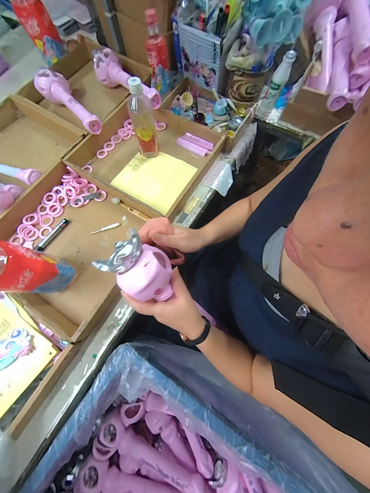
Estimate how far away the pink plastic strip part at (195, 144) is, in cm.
54.2
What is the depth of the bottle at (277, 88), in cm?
53.3
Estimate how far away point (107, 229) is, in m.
0.446
